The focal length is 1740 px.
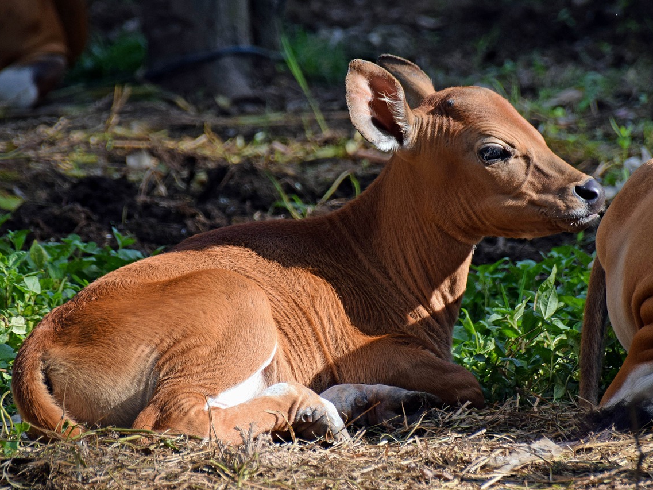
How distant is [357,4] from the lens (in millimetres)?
25404

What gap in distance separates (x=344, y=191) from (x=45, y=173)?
237cm

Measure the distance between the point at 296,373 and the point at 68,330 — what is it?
1.20 meters

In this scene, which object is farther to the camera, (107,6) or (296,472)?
(107,6)

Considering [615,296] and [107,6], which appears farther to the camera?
[107,6]

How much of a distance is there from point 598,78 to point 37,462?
40.7 feet

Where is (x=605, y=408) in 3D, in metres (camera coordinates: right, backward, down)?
(1.06, -6.62, 0.62)

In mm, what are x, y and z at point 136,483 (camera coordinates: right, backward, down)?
(-633, -5820, 796)

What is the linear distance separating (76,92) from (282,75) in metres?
2.47

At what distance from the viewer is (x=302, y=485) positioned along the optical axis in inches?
231

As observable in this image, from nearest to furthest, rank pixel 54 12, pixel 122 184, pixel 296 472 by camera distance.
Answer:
pixel 296 472 → pixel 122 184 → pixel 54 12

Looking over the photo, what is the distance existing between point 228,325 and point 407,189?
1.66m

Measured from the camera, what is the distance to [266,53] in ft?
63.1

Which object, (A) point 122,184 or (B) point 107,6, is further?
(B) point 107,6

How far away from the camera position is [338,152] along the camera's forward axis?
572 inches

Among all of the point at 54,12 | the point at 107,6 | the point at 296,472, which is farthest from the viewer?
the point at 107,6

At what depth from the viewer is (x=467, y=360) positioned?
8.56 metres

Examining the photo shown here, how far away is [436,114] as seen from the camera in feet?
26.3

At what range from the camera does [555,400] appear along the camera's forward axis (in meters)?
7.64

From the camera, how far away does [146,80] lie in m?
18.9

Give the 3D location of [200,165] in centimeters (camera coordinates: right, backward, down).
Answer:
(-100, -1373, -63)

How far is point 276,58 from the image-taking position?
1968cm

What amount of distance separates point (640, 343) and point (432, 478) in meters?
1.11
